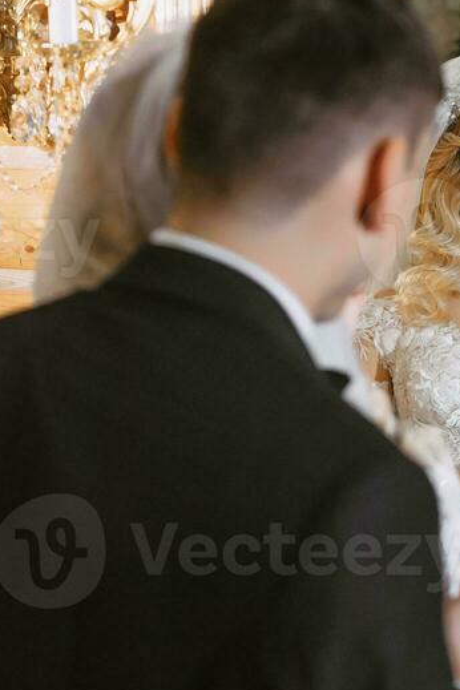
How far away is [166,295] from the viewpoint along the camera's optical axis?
76cm

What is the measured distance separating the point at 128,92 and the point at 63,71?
1.00 metres

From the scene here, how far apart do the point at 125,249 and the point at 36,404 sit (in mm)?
189

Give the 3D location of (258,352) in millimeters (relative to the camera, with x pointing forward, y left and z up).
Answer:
(743, -18, -5)

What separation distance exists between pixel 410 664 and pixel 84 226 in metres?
0.42

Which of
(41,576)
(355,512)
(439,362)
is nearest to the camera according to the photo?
(355,512)

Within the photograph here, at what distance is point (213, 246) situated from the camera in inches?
30.0

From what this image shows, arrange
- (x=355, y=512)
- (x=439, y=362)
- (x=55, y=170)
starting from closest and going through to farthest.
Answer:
(x=355, y=512) < (x=439, y=362) < (x=55, y=170)

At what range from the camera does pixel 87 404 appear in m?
0.76

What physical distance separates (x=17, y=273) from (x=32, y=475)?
53.3 inches

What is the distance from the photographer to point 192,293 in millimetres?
753

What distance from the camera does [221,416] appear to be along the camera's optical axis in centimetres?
72

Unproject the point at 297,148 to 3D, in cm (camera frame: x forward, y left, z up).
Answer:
(73, -4, 12)

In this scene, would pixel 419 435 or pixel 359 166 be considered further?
pixel 419 435

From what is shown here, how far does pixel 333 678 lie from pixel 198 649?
0.29 ft

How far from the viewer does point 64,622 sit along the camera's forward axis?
2.60ft

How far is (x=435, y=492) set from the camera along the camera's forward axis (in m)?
0.74

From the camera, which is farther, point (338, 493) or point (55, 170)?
point (55, 170)

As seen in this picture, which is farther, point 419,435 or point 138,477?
point 419,435

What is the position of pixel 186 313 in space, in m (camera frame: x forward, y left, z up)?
(0.75, 0.03, 0.02)

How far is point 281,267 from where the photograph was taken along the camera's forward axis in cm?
76

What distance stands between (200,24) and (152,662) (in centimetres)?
41

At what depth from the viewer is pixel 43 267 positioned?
100 cm
